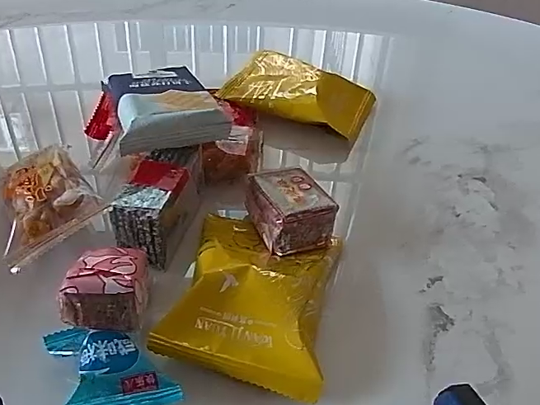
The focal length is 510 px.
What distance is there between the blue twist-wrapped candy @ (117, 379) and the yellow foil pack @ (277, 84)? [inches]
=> 9.1 in
